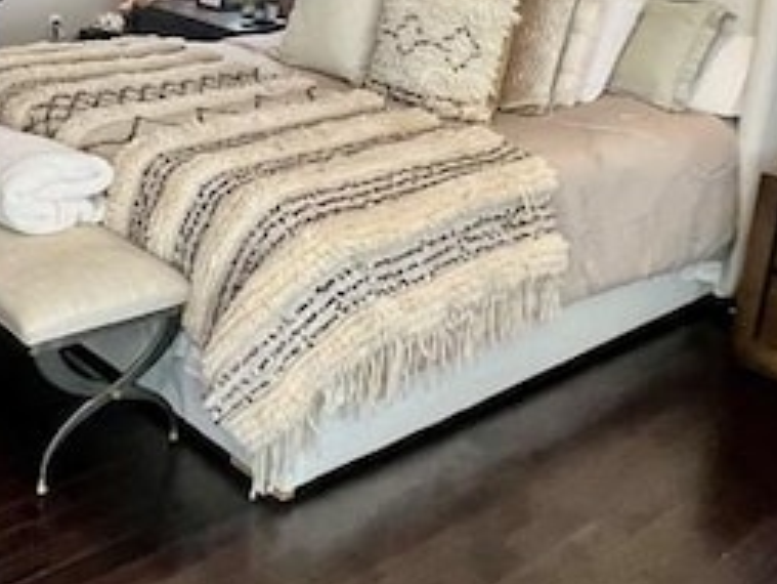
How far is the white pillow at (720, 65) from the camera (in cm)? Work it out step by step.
Edges: (742, 29), (709, 116)
Real size ~ 30.6 cm
Size in the image = sqrt((742 - 709)**2 + (116 - 29)**2) = 93 px
Focal length ~ 1060 px
Depth = focal length * real size / size in the image = 1060 * 30.6 / 93 = 348.8 cm
